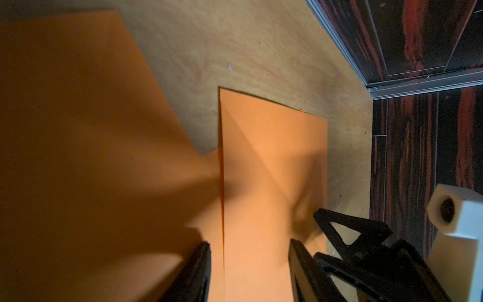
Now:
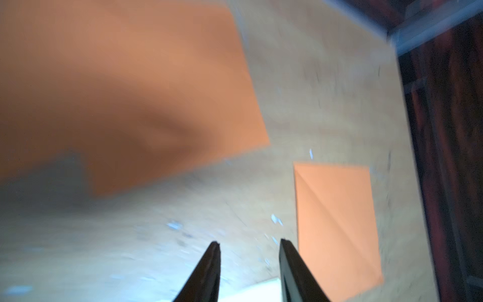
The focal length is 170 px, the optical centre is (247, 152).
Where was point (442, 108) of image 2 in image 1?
[394, 163]
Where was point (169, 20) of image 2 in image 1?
[248, 186]
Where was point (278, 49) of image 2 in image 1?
[325, 155]
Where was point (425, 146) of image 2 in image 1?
[376, 188]
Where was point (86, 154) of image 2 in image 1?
out of view
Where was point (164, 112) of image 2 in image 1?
out of view
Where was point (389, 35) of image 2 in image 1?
[369, 86]
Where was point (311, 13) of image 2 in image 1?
[343, 92]
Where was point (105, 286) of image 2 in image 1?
out of view
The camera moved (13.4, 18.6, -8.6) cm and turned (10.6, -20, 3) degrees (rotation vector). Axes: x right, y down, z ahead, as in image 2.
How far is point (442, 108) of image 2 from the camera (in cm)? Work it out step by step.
Same point in image 1: (394, 163)
Lens distortion: small
Corrected for the turn = (394, 163) rotated by (-10.6, 20, -3) degrees = (564, 197)
Shift in x = 564 - 442 = 122 px
Pixels from centre = 564 - 247 = 317 px
Depth = (focal length * move right - pixels from centre * move ahead) / shift = (170 * 13.4 - 317 * (-8.6)) / 122 = (2278 - (-2726.2)) / 122 = 5004.2 / 122 = 41.0 cm
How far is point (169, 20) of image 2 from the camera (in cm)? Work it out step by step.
Same point in image 1: (248, 186)
Lens distortion: small, but non-square pixels can throw off triangulation
Estimated depth: about 19.5 cm
